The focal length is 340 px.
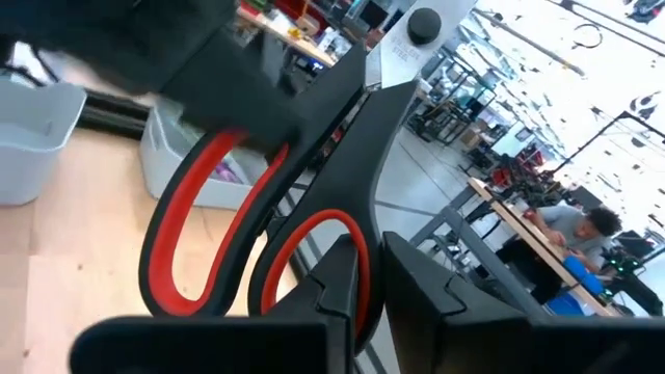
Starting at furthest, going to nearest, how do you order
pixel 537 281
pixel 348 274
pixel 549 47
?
pixel 549 47
pixel 537 281
pixel 348 274

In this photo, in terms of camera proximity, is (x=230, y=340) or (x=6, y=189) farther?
(x=6, y=189)

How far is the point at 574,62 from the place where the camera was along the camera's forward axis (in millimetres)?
3869

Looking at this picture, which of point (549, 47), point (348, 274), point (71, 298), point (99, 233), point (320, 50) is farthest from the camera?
point (549, 47)

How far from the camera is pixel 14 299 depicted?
27.1 cm

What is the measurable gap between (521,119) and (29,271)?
4796 millimetres

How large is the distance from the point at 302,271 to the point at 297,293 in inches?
17.56

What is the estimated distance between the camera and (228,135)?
0.098 metres

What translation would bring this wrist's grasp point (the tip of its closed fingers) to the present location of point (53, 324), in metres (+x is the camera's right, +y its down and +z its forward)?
(-0.243, 0.094, 0.166)

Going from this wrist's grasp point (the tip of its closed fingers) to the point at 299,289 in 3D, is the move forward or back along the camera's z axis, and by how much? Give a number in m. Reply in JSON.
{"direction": "back", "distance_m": 0.042}

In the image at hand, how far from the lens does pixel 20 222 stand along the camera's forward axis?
1.037 ft

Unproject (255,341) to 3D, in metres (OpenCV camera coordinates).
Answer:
(-0.008, 0.016, 0.035)

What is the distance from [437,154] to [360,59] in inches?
197.19

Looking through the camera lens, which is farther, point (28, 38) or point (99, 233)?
point (99, 233)

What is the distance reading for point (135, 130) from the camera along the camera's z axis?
49.4 centimetres

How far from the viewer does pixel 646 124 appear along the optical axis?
11.026 ft

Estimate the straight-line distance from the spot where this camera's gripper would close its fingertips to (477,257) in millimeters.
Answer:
2682

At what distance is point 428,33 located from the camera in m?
0.097

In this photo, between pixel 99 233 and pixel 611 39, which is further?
pixel 611 39

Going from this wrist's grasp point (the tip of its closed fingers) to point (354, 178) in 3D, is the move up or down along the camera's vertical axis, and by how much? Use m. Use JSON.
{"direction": "up", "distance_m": 0.022}

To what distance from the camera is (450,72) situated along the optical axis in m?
4.804

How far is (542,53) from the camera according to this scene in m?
4.097

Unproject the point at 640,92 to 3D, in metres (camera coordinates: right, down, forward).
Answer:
(3.181, -0.995, 3.447)

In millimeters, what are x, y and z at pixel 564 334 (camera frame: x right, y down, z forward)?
(24, 15, 34)

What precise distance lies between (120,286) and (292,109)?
333 mm

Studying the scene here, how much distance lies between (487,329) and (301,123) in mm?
70

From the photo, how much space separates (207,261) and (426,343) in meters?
0.403
